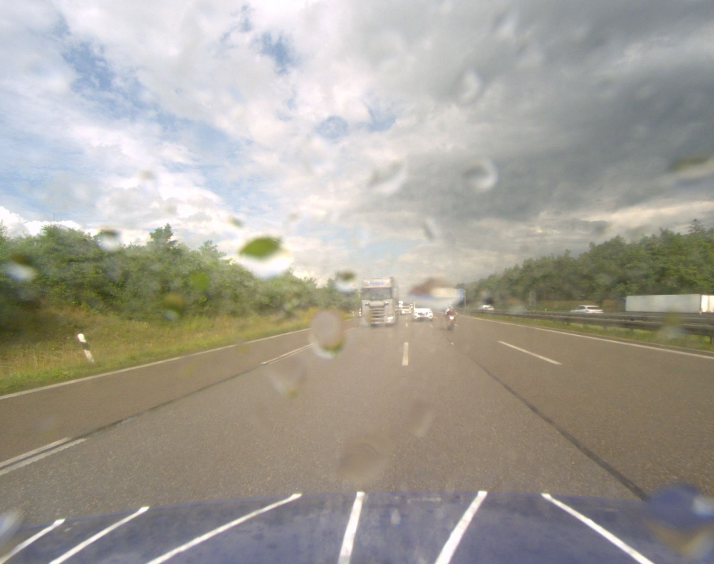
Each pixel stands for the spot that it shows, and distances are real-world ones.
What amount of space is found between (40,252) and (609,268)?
93.7 meters

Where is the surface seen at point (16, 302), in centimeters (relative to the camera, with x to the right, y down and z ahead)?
(-1335, 86, 1429)

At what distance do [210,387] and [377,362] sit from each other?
4698mm

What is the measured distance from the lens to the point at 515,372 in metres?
8.53

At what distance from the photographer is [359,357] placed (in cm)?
1188

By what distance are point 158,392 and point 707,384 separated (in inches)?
429

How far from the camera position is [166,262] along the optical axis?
26.5 metres

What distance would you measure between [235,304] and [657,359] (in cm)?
2952

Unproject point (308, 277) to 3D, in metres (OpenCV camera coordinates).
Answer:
(-8.72, -0.69, 64.80)

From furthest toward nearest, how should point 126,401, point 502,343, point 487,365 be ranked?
point 502,343 → point 487,365 → point 126,401

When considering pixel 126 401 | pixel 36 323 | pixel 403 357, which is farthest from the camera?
pixel 36 323

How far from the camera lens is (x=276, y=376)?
8862 mm

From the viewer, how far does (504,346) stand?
13.7m

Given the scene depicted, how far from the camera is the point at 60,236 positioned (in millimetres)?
19007

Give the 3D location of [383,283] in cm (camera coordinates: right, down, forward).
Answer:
(200, 18, 2793)

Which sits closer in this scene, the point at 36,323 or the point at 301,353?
the point at 301,353

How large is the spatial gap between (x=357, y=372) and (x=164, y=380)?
4752 mm

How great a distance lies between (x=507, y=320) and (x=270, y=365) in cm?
2623

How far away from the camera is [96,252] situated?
782 inches

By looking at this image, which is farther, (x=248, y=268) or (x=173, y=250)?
(x=248, y=268)

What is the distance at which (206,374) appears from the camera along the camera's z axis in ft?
30.9

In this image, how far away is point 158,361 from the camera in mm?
11755

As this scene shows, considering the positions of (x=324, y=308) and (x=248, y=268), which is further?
(x=324, y=308)
